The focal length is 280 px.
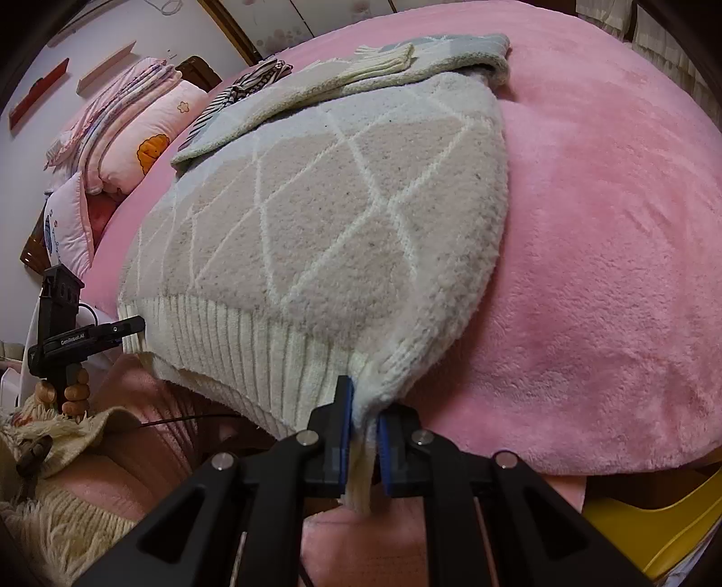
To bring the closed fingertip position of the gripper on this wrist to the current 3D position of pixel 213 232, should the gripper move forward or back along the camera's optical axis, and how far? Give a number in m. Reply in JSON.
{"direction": "forward", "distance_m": 0.046}

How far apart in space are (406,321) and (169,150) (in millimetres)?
1054

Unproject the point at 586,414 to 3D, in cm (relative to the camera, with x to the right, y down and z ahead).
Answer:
(8.5, 3.9, 7.3)

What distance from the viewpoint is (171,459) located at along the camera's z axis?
0.26 metres

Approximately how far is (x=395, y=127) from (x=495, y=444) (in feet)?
0.56

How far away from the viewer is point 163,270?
20.3 cm

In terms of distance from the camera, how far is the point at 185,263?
0.595 ft

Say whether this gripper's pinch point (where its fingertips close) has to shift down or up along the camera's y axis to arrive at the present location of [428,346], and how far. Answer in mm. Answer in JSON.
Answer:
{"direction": "up", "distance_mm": 25}

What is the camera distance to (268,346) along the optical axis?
0.427 ft

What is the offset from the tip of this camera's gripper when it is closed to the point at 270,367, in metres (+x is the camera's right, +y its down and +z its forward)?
(-0.048, -0.008, 0.003)

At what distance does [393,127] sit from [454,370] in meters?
0.14

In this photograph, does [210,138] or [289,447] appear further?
[210,138]

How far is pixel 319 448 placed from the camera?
75mm

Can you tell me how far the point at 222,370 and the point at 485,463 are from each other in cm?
15.2

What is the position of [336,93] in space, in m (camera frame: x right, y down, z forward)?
(-0.025, -0.206, 0.201)

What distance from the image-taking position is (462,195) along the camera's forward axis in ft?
0.33

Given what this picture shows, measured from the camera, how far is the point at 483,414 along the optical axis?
9.4 centimetres

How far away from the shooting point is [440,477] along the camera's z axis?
0.198ft

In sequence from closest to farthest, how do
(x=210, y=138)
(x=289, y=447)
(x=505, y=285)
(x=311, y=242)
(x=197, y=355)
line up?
(x=289, y=447) → (x=505, y=285) → (x=311, y=242) → (x=197, y=355) → (x=210, y=138)

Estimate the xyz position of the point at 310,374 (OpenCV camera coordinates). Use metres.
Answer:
(-0.023, 0.028, 0.119)

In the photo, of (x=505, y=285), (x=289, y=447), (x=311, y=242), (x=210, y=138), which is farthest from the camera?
(x=210, y=138)

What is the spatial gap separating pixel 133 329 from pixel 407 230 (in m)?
0.29

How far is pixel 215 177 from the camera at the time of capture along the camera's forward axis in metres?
0.22

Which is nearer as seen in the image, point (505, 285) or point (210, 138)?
point (505, 285)

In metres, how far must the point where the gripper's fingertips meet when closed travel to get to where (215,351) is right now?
0.10

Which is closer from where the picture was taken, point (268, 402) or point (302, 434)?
point (302, 434)

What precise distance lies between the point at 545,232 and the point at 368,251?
76 millimetres
